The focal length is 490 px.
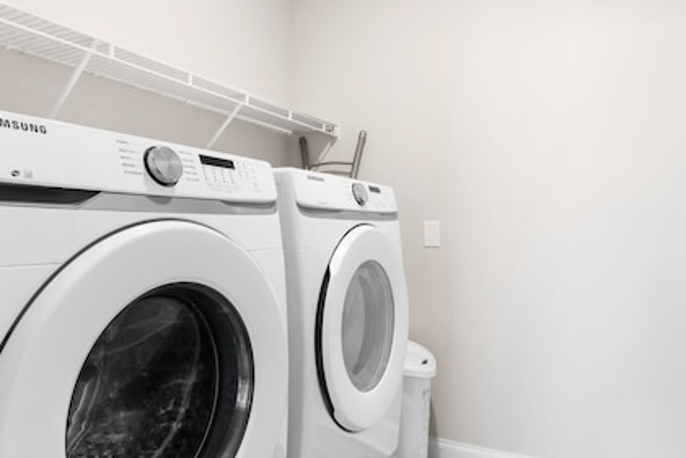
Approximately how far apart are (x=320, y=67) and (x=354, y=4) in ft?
1.09

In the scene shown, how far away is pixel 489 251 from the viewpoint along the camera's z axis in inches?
78.8

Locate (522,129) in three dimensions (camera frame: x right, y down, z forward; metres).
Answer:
(0.72, -0.40, 1.94)

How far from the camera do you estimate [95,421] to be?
76 centimetres

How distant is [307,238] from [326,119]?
1376mm

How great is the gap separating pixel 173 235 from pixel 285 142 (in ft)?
5.86

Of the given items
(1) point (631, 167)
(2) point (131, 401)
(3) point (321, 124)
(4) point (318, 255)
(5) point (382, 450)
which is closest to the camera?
(2) point (131, 401)

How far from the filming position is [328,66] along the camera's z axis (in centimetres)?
237

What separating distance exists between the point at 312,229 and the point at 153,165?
0.46 m

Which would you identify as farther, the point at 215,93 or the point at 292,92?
the point at 292,92

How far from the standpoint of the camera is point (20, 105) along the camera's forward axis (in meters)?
1.35

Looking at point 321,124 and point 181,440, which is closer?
point 181,440

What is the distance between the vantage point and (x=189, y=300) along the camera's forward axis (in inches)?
33.9

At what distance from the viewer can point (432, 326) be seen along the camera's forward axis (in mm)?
2120

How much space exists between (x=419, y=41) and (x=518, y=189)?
79 centimetres

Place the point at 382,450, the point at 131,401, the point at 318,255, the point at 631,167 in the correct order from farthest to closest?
the point at 631,167, the point at 382,450, the point at 318,255, the point at 131,401

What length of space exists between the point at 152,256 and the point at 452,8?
1852 millimetres

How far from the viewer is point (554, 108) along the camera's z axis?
73.9 inches

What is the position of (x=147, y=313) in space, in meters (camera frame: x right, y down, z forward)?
(-0.32, 0.14, 0.81)

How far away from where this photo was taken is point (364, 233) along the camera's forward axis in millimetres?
1320

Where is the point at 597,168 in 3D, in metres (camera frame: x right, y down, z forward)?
(0.95, -0.23, 1.81)

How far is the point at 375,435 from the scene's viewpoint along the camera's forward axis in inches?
54.4

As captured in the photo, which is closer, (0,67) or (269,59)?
(0,67)
